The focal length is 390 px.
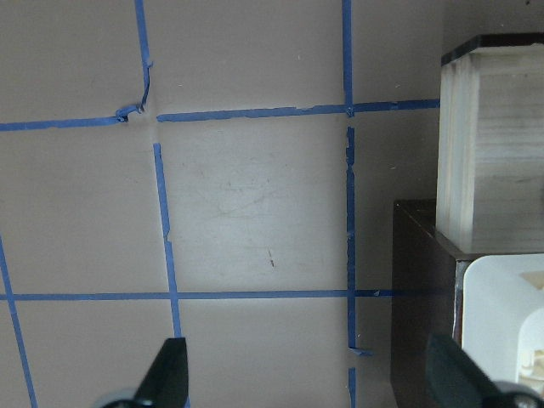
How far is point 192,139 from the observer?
19.38 inches

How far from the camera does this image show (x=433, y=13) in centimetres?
43.9

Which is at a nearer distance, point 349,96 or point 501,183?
point 501,183

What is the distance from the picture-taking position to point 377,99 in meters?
0.46

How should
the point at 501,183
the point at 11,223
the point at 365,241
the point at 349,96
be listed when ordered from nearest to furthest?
1. the point at 501,183
2. the point at 349,96
3. the point at 365,241
4. the point at 11,223

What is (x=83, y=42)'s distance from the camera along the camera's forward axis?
1.560 ft

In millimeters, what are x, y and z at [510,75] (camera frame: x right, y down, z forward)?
(204, -112, 339)

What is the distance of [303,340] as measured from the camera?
0.54 metres

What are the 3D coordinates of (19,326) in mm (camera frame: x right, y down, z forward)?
(-371, 177, 573)

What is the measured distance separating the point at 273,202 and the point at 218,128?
0.12 metres

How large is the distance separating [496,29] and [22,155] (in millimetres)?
596

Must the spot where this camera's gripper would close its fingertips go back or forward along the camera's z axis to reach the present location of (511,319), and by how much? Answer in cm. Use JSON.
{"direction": "forward", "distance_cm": 7.0}

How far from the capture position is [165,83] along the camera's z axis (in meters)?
0.48

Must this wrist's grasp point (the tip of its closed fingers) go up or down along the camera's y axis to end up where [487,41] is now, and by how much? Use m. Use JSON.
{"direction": "up", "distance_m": 0.172}

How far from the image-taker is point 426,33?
444 millimetres

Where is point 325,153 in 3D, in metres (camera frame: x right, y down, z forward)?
(0.062, -0.064, 0.483)

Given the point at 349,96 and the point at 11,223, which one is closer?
the point at 349,96

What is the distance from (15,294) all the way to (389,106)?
569mm

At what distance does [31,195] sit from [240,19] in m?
0.36

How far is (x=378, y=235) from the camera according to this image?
0.50 m

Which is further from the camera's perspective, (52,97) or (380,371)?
(380,371)

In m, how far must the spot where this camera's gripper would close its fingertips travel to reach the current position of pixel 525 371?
0.15

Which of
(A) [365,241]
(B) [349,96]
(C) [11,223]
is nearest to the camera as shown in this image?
(B) [349,96]

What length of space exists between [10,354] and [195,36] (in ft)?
1.74

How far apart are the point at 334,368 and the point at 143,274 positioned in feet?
0.97

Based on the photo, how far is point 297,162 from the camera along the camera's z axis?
0.49 m

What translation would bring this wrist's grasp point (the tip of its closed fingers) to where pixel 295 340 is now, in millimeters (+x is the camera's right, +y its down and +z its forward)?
(17, 129, 383)
